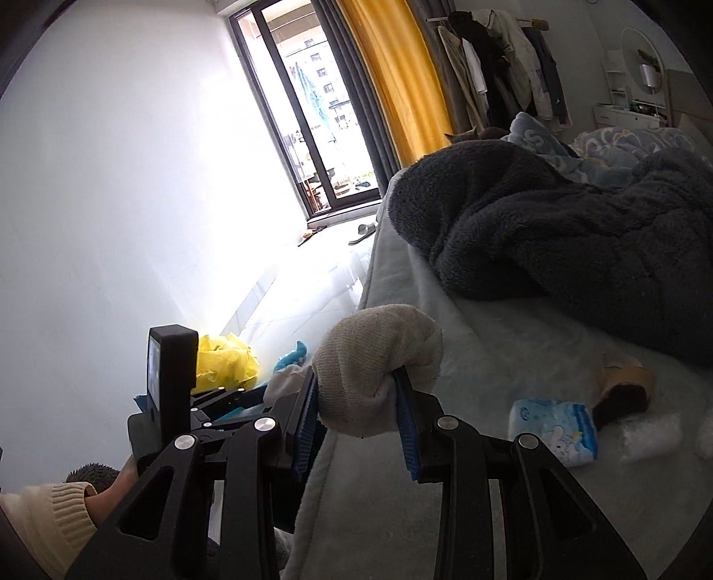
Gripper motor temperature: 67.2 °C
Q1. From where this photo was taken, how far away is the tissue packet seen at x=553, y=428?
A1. 14.9 cm.

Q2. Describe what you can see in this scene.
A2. A black gripper holds a light-coloured knitted item above a bed in a bedroom, with another black gripper and part of a person's arm at the left. A dark fluffy blanket and a few small items, including a blue and white packet, lie on the bed. Behind it are a window with curtains, a rack of hanging clothes and a mirror.

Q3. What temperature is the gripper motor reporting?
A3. The gripper motor is reporting 67.2 °C.

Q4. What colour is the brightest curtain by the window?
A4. Yellow-orange

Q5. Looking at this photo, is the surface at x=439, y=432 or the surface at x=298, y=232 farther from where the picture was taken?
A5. The surface at x=298, y=232.

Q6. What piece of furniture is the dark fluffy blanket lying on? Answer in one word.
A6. Bed

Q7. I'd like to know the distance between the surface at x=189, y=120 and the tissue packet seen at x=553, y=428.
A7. 176.3 cm.

